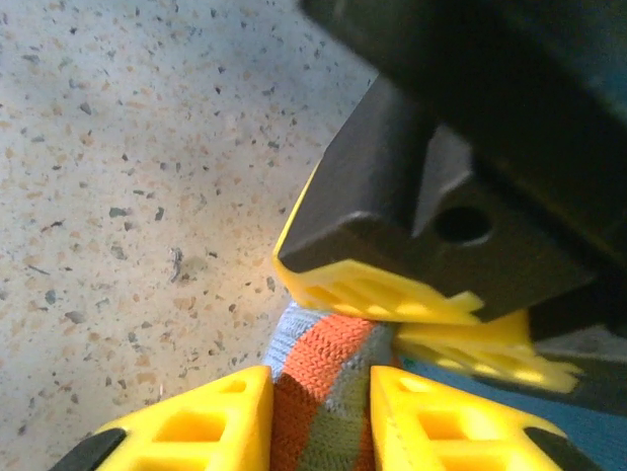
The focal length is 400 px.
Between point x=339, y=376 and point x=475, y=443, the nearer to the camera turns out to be point x=475, y=443.
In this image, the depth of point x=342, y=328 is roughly 90 mm.
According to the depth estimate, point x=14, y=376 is 90 mm from the camera.
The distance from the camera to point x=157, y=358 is 103 mm.
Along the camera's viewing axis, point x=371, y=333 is 90 mm out.
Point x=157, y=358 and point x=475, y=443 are 79 mm apart.
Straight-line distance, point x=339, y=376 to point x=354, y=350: 6 mm.
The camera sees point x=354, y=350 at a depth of 87 mm.
